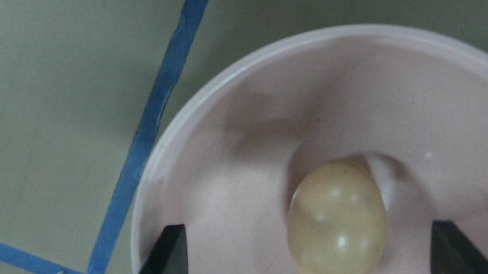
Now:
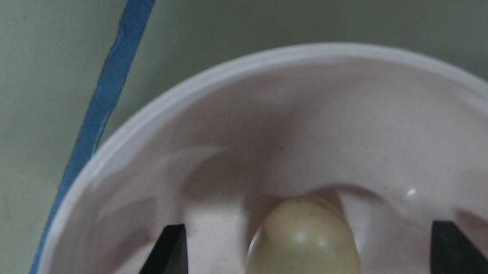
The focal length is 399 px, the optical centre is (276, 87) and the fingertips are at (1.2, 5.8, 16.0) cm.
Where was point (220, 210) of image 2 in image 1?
[264, 171]
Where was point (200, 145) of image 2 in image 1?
[249, 115]
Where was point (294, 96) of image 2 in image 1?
[330, 73]
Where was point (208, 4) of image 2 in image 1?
out of view
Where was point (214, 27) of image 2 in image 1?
[262, 13]
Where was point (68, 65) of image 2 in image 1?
[138, 46]
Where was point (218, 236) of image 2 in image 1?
[263, 194]
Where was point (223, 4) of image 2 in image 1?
out of view
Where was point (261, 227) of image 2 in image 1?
[299, 190]
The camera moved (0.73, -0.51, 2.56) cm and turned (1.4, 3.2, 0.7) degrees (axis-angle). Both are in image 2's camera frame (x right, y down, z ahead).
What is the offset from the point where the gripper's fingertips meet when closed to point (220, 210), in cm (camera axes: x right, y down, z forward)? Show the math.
Same point in image 1: (264, 171)
Lens distortion: small
Without the rotation = (264, 171) rotated by (-1.4, -3.2, -0.7) degrees = (243, 182)
Shift in y = 182 − 210 = -28 px
Pixels from centre = 182 − 87 = 95 px
Depth = (focal length × move down − pixels from centre × move ahead) ÷ shift = (399 × (-0.51) − 95 × 2.56) ÷ (-28) = (-203.49 − 243.2) ÷ (-28) = -446.69 ÷ (-28) = 16.0 cm
Right of the camera = (x − centre x) × depth ÷ focal length = (220 − 276) × 16.0 ÷ 399 = -2.2 cm
Down from the camera = (y − centre y) × depth ÷ focal length = (210 − 87) × 16.0 ÷ 399 = 4.9 cm
Offset = (right, down, depth) − fingertips = (-2.2, 4.9, 16.0) − (1.2, 5.8, 16.0) = (-3.4, -0.9, 0.0) cm
Would the fingertips close on that exact spot? maybe
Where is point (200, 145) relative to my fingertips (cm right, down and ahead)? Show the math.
Same point in image 1: (249, 115)
Lens distortion: small
Without the rotation = (249, 115) rotated by (-1.4, -3.2, -0.7) degrees = (227, 125)
Shift in x = 227 − 200 = 27 px
Pixels from centre = 227 − 276 = -49 px
Depth = (focal length × move right − pixels from centre × move ahead) ÷ shift = (399 × 0.73 − (-49) × 2.56) ÷ 27 = (291.27 − (-125.44)) ÷ 27 = 416.71 ÷ 27 = 15.4 cm
Right of the camera = (x − centre x) × depth ÷ focal length = (200 − 276) × 15.4 ÷ 399 = -2.9 cm
Down from the camera = (y − centre y) × depth ÷ focal length = (145 − 87) × 15.4 ÷ 399 = 2.2 cm
Offset = (right, down, depth) − fingertips = (-2.9, 2.2, 15.4) − (1.2, 5.8, 16.0) = (-4.1, -3.6, -0.6) cm
Would the fingertips close on that exact spot? no
